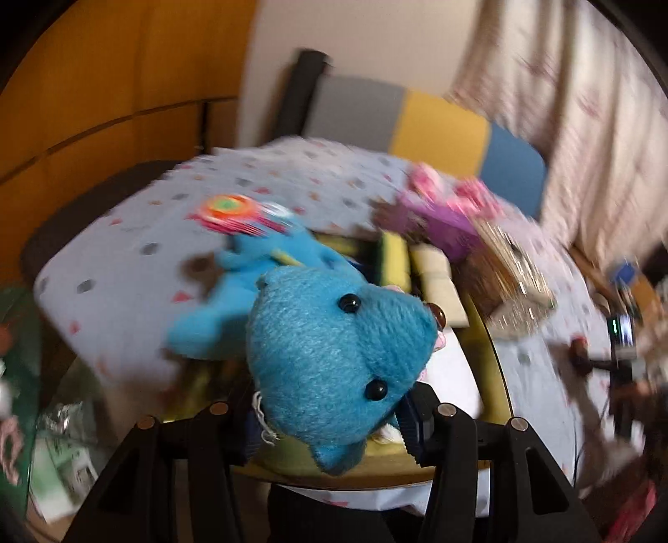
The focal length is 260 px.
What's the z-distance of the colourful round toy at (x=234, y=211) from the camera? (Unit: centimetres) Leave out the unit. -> 20.2
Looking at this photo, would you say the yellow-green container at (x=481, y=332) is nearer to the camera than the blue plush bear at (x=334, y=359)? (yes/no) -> No
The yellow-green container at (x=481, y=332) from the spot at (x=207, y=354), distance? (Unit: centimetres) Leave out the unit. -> 26.5
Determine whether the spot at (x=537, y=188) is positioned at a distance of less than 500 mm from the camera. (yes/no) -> No
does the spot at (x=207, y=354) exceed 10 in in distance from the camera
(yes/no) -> No
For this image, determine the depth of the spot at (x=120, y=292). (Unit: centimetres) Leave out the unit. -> 24.5
